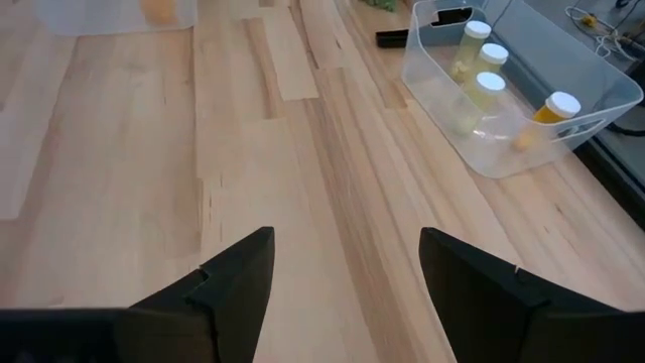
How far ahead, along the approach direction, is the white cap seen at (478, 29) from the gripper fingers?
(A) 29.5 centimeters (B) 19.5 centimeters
A
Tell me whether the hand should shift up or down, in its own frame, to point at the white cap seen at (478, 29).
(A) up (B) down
A
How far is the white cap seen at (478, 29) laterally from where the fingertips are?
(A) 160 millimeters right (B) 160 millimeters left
A
